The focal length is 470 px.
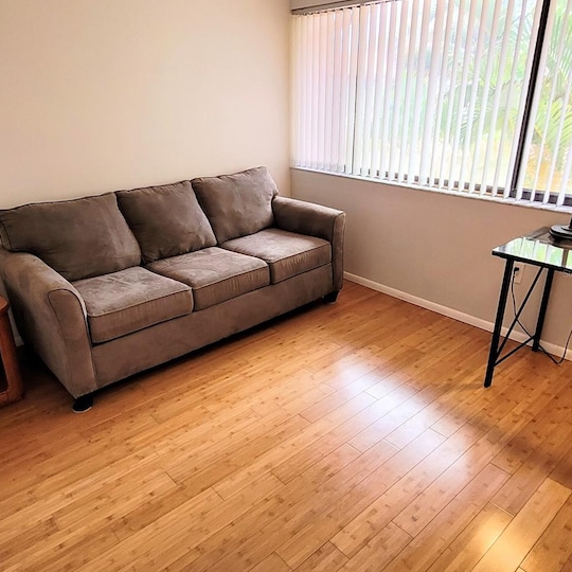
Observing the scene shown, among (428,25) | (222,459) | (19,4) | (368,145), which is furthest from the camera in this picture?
(368,145)

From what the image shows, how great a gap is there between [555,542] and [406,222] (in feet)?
6.93

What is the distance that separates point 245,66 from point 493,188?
1.99m

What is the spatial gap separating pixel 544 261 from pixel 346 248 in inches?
71.8

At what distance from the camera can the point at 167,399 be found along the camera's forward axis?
241 cm

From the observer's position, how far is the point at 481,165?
2.88 m

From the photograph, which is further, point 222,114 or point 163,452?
point 222,114

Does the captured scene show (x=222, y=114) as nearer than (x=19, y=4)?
No

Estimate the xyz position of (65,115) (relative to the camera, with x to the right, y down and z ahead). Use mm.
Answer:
(-1300, -1001, 2716)

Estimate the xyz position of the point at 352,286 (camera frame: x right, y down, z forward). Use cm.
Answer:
(52, 0, 377)

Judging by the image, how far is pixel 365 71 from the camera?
3299 millimetres

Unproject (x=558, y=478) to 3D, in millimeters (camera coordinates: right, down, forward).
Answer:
(1094, 771, 1963)

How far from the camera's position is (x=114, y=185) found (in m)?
3.05

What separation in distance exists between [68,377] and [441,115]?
2.62m

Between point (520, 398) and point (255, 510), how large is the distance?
1.47 meters

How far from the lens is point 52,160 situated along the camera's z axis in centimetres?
274

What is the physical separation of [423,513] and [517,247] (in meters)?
1.30

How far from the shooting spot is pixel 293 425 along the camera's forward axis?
2232mm

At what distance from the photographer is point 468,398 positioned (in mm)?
2432

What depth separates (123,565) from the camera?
158 cm

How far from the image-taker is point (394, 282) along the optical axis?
3.55 metres

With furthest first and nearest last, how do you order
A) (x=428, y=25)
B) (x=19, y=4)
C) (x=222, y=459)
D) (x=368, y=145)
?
(x=368, y=145) > (x=428, y=25) > (x=19, y=4) > (x=222, y=459)

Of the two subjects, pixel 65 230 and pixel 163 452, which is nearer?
pixel 163 452
